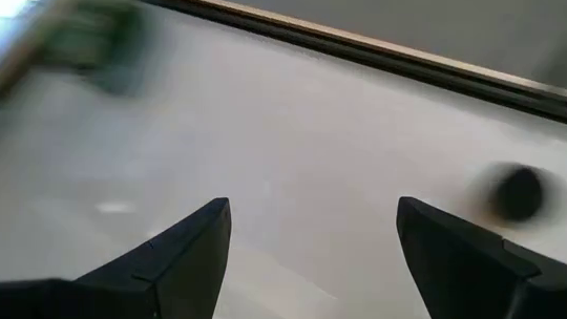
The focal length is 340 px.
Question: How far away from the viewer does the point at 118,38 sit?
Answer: 492 mm

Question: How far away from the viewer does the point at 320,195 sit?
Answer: 385 mm

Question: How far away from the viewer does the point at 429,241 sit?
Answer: 86 mm

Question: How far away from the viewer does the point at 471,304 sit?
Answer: 71 mm

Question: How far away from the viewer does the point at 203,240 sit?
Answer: 80 mm

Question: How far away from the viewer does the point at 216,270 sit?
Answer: 91 mm

